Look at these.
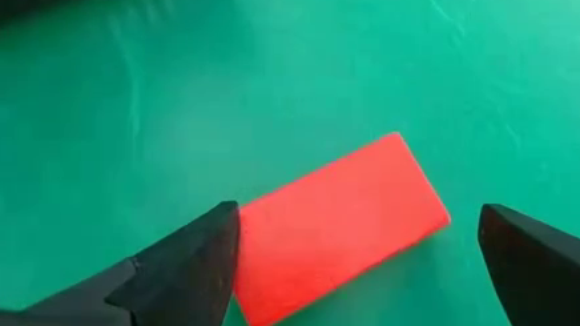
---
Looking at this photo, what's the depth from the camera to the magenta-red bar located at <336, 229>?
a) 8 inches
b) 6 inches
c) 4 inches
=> c
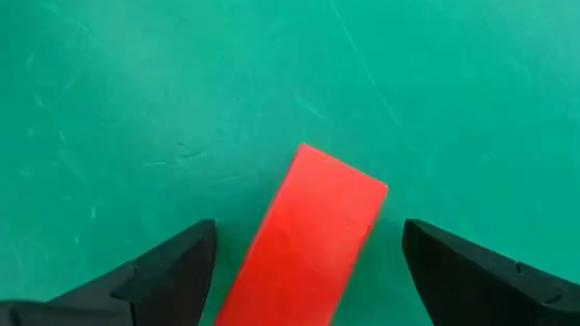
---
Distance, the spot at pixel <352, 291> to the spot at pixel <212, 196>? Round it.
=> 2 inches
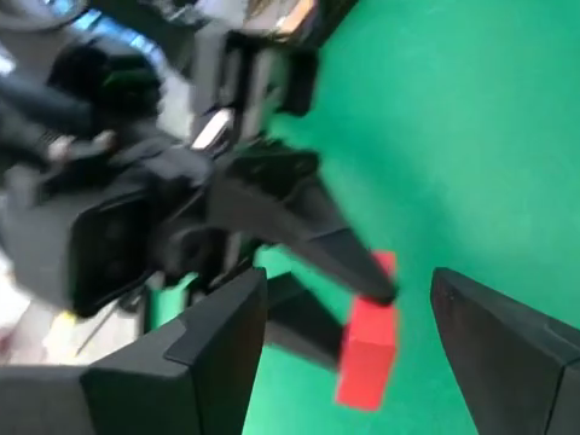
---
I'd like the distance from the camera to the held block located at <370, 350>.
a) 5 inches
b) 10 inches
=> a
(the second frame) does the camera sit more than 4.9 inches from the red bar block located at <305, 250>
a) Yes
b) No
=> b
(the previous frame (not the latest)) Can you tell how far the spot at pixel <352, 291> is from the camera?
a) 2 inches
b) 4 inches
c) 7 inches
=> b
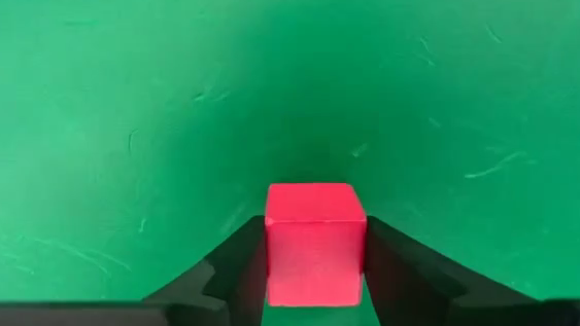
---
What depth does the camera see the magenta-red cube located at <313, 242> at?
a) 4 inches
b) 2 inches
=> a
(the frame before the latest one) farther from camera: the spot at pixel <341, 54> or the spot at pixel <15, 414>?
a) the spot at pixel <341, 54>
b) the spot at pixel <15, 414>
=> a
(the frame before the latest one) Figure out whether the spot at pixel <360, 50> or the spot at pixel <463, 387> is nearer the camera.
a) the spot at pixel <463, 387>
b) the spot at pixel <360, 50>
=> a
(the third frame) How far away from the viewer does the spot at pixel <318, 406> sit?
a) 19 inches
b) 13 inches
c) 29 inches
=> b
